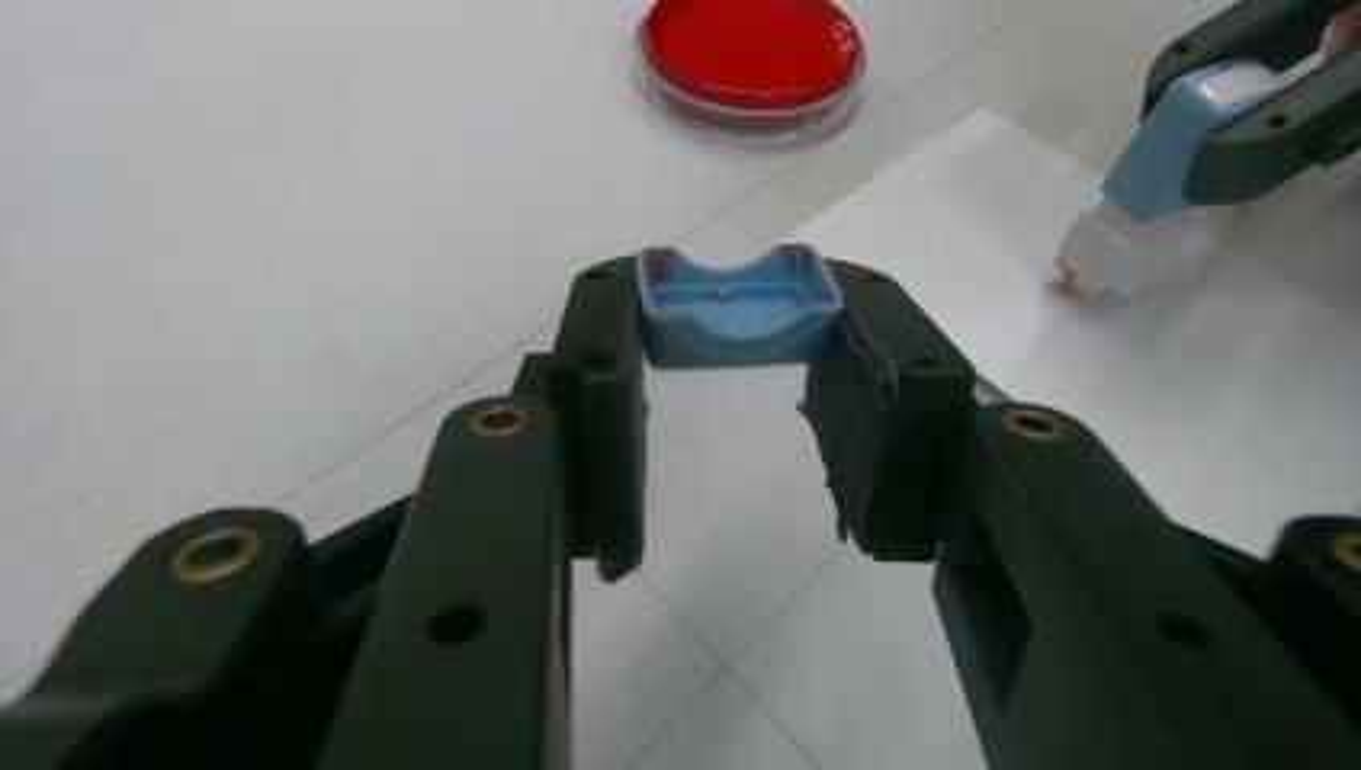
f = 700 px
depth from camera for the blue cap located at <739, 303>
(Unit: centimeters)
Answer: 8.5 centimeters
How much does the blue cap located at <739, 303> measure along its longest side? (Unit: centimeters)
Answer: 2.4 centimeters
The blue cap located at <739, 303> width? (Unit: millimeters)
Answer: 12 millimeters
